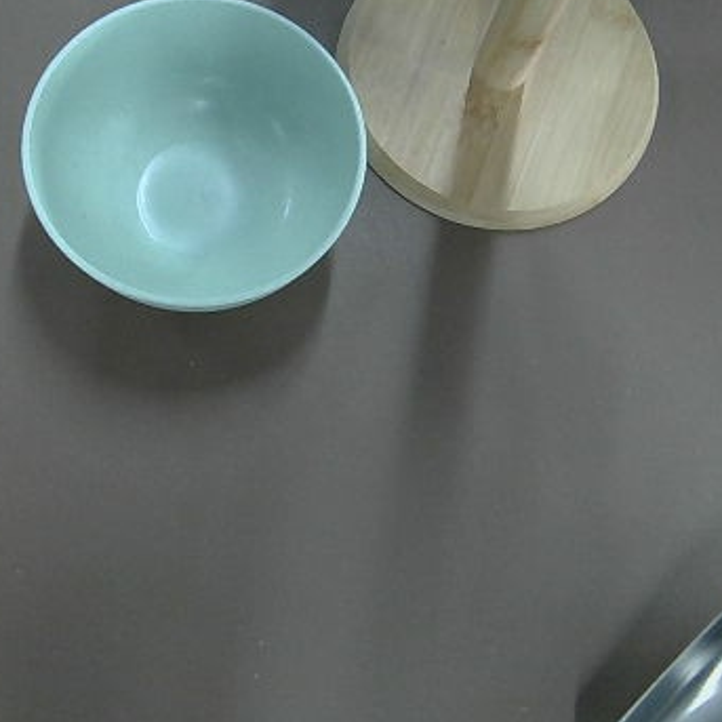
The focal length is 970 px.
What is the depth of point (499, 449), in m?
0.408
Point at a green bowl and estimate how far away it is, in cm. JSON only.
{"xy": [194, 129], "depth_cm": 43.0}
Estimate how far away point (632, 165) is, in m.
0.442
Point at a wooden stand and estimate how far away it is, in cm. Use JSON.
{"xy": [497, 59], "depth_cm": 42.1}
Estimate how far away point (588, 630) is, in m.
0.389
